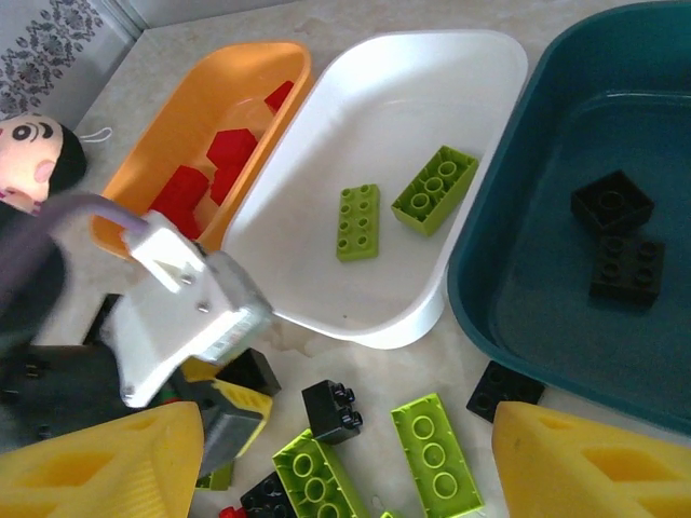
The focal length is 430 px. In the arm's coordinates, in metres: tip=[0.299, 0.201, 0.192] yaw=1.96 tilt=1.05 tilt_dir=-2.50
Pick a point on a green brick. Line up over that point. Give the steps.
Green brick: at (445, 482)
Spot straight below the gripper: (469, 479)
Gap right in the picture ≈ -0.014 m
Gap up in the picture ≈ -0.002 m
Picture right, in the arm's axes = (cos(yaw), sin(yaw)) = (cos(1.96), sin(1.96)) = (-0.379, 0.925)
Picture up, in the arm's axes = (-sin(yaw), cos(yaw)) = (-0.925, -0.379)
Move = gap right * picture right + gap up * picture up = -0.014 * (-0.379, 0.925) + (-0.002) * (-0.925, -0.379) = (0.007, -0.012) m
New position = tip + move = (0.299, 0.201) + (0.007, -0.012) = (0.306, 0.189) m
Length of the move = sqrt(0.007^2 + (-0.012)^2) = 0.014 m
Lined up before moving (within 0.02 m)? 0.014 < 0.02, so yes
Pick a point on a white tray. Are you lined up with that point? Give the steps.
White tray: at (406, 94)
Spot straight below the gripper: (469, 479)
Gap right in the picture ≈ -0.007 m
Gap up in the picture ≈ 0.307 m
Picture right, in the arm's axes = (cos(yaw), sin(yaw)) = (cos(1.96), sin(1.96)) = (-0.379, 0.925)
Picture up, in the arm's axes = (-sin(yaw), cos(yaw)) = (-0.925, -0.379)
Move = gap right * picture right + gap up * picture up = -0.007 * (-0.379, 0.925) + 0.307 * (-0.925, -0.379) = (-0.281, -0.123) m
New position = tip + move = (0.299, 0.201) + (-0.281, -0.123) = (0.018, 0.078) m
Length of the move = sqrt((-0.281)^2 + (-0.123)^2) = 0.307 m
Lined up (within 0.02 m)? 0.307 >= 0.02, so no
